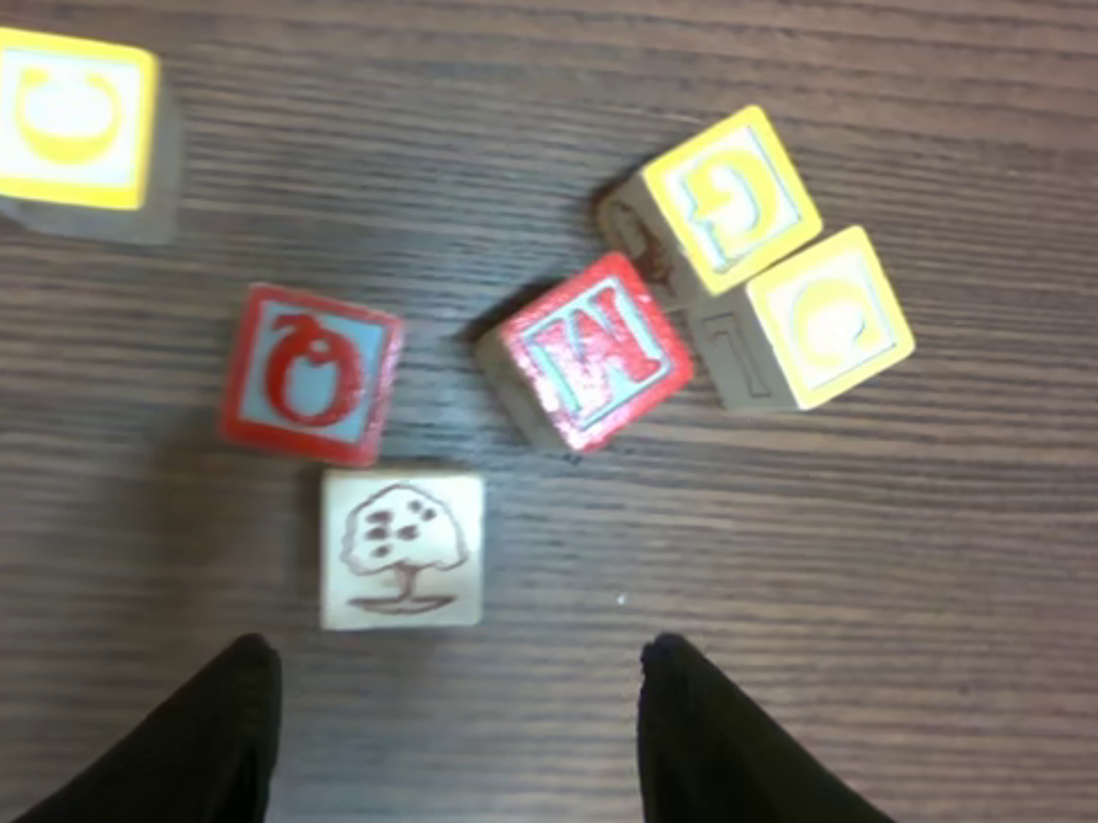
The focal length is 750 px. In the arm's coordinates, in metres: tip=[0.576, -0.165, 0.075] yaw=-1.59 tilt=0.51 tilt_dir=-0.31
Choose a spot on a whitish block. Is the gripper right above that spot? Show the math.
Whitish block: pixel (403, 515)
Going straight down, the gripper lands at: (404, 596)
Gap right in the image ≈ 0.000 m
Gap up in the image ≈ 0.016 m
Image right, in the arm's axes = (cos(yaw), sin(yaw)) = (cos(-1.59), sin(-1.59)) = (-0.019, -1.000)
Image up, in the arm's axes = (-sin(yaw), cos(yaw)) = (1.000, -0.019)
Move = gap right × image right + gap up × image up = 0.000 × (-0.019, -1.000) + 0.016 × (1.000, -0.019) = (0.016, 0.000) m
New position = tip + move = (0.576, -0.165) + (0.016, 0.000) = (0.592, -0.165) m
Distance to move = √(0.016² + 0.000²) = 0.016 m
Lined up (within 0.02 m)? 0.016 < 0.02, so yes
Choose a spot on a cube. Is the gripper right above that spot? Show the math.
Cube: pixel (586, 357)
Going straight down, the gripper lands at: (404, 596)
Gap right in the image ≈ 0.035 m
Gap up in the image ≈ 0.047 m
Image right, in the arm's axes = (cos(yaw), sin(yaw)) = (cos(-1.59), sin(-1.59)) = (-0.019, -1.000)
Image up, in the arm's axes = (-sin(yaw), cos(yaw)) = (1.000, -0.019)
Move = gap right × image right + gap up × image up = 0.035 × (-0.019, -1.000) + 0.047 × (1.000, -0.019) = (0.046, -0.036) m
New position = tip + move = (0.576, -0.165) + (0.046, -0.036) = (0.622, -0.201) m
Distance to move = √(0.046² + (-0.036)²) = 0.058 m
Lined up (within 0.02 m)? 0.058 ≥ 0.02, so no
